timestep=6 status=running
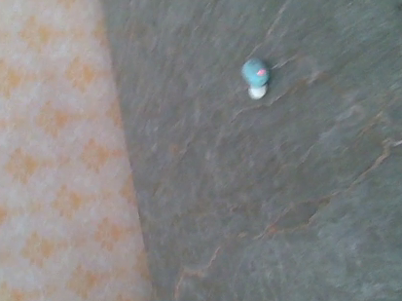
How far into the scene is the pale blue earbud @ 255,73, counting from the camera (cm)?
Its depth is about 27.3 cm.
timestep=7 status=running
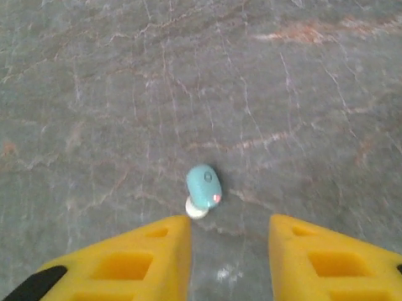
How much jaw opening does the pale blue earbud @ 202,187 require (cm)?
1.7 cm wide.
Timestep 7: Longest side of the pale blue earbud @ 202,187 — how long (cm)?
2.8 cm or so.
